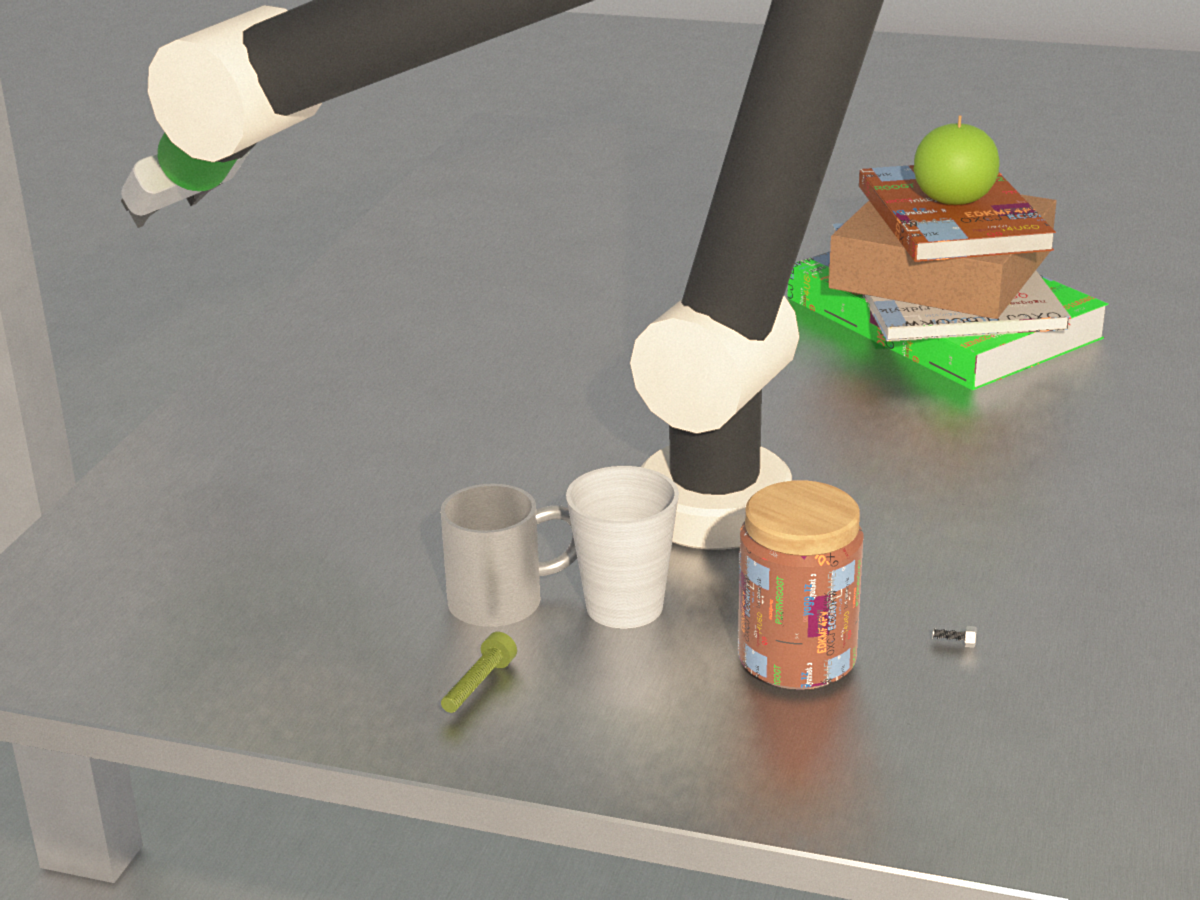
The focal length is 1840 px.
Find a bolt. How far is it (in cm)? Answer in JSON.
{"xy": [491, 658], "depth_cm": 122.8}
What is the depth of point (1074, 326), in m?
1.634
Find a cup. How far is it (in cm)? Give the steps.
Location: (623, 548)
Opposite edges: (622, 466), (622, 627)
Span in the image = 627 - 466 = 161 px
Real span ≈ 11.2 cm
Depth = focal length × real span / span in the image = 1840 × 11.2 / 161 = 128.0 cm
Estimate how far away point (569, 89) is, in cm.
515.4
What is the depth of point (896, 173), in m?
1.714
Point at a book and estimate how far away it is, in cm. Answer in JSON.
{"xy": [954, 224], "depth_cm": 160.3}
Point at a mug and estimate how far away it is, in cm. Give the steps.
Location: (499, 558)
Opposite edges: (505, 485), (515, 622)
Span in the image = √((515 - 505)² + (622 - 485)²) = 137 px
Real span ≈ 9.7 cm
Depth = focal length × real span / span in the image = 1840 × 9.7 / 137 = 130.3 cm
